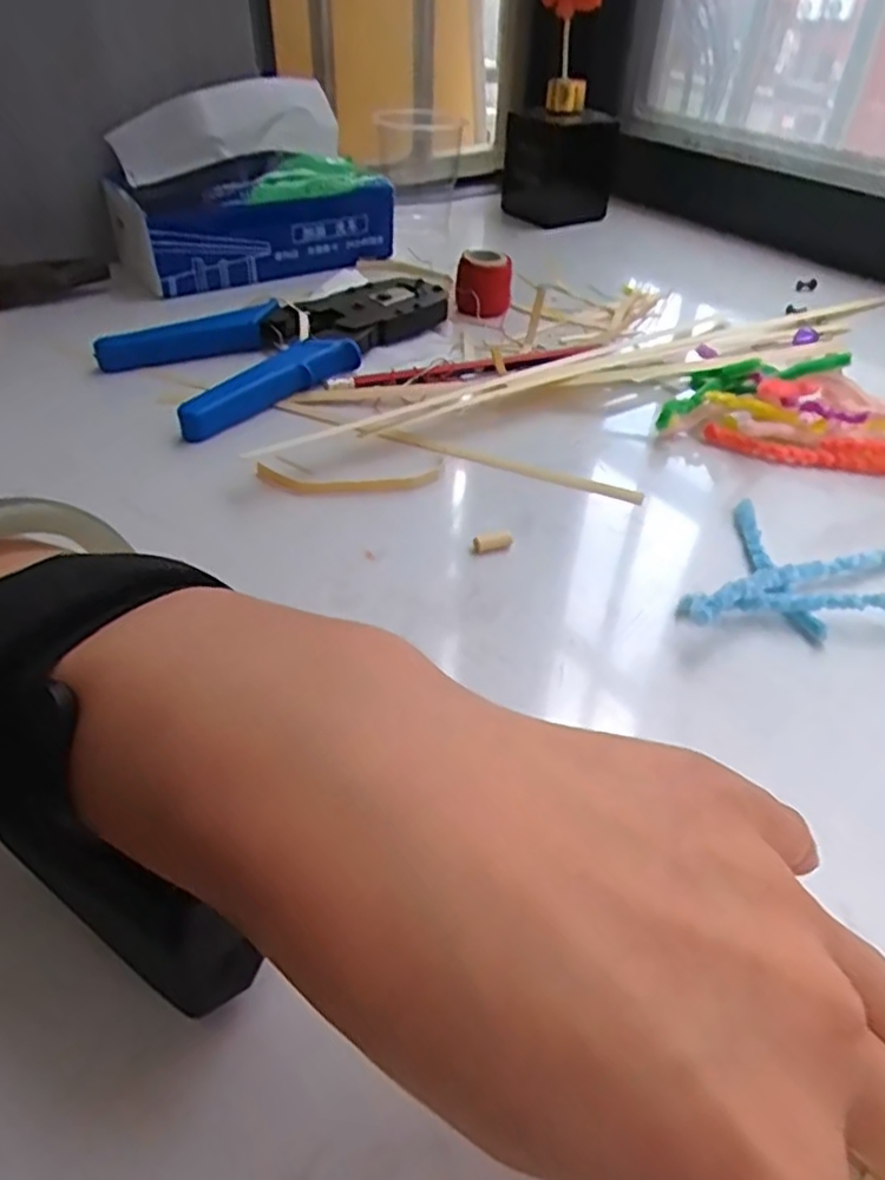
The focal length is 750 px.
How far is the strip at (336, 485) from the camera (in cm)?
32.2
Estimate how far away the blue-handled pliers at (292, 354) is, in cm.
42.4
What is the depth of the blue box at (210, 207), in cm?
51.1
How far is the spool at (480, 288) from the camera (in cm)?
47.5
